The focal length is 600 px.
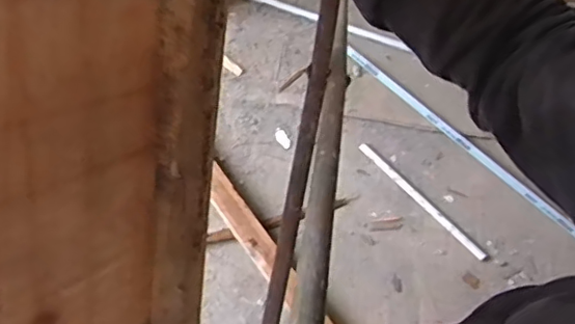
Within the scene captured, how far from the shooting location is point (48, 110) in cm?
51.6

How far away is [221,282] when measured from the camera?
1.362 meters

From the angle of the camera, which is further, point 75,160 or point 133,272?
point 133,272

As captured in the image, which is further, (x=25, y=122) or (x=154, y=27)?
(x=154, y=27)

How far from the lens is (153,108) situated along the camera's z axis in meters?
0.621

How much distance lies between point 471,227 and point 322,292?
115.2 centimetres

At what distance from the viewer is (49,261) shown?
0.578m

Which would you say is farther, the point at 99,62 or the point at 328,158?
the point at 99,62

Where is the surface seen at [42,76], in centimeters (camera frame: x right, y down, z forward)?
(-20.3, -7.1, 49.9)

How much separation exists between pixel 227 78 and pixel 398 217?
568 millimetres

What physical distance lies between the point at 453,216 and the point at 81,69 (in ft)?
3.618

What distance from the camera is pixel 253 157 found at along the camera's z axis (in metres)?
1.502

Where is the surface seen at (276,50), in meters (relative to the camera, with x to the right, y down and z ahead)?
(-0.029, -0.298, 1.613)

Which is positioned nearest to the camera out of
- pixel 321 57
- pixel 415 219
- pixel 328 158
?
pixel 328 158

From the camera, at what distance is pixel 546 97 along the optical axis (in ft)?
1.145

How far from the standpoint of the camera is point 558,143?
0.347 meters

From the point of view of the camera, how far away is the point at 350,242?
1.403 metres

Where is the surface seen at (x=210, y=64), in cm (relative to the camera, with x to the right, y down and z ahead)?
(-7.8, -9.8, 61.1)

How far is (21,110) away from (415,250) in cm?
108.2

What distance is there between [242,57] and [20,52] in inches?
45.22

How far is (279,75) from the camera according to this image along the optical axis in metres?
1.587

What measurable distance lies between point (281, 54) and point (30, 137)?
1.142 metres

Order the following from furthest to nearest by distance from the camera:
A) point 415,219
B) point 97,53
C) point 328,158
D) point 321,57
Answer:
point 415,219 → point 321,57 → point 97,53 → point 328,158
